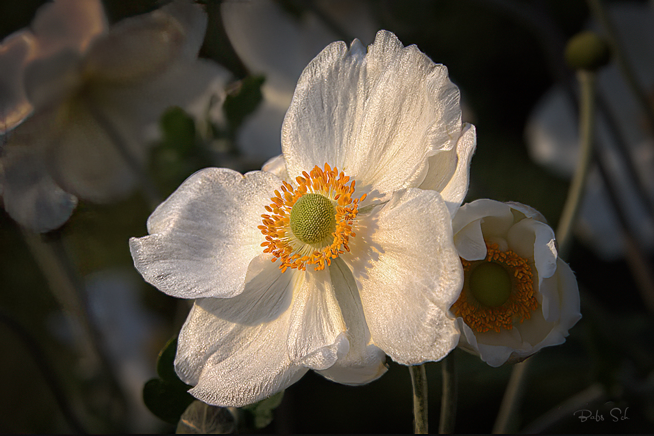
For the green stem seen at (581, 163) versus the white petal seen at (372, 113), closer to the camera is the white petal.
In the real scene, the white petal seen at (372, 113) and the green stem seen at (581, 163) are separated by 2.4 inches, point to point.
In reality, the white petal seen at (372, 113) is 1.4 inches wide.
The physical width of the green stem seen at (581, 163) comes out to 0.1 inches.
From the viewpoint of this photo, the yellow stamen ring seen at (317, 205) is 6.2 inches away.
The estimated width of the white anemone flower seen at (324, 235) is 3.2 inches.
